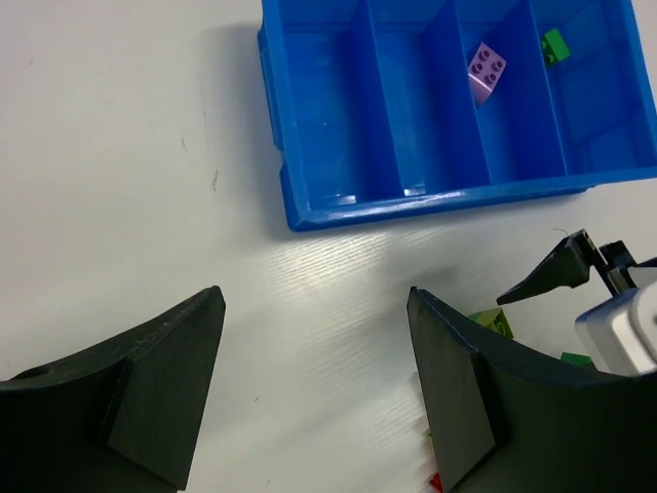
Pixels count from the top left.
If the picture loses rows of pixels from its top, does the green brick seen at (494, 318) outlast the purple brick seen at (487, 67)?
=> yes
If you stood in front of the camera looking at it, would the green brick seen at (494, 318) be on your right?
=> no
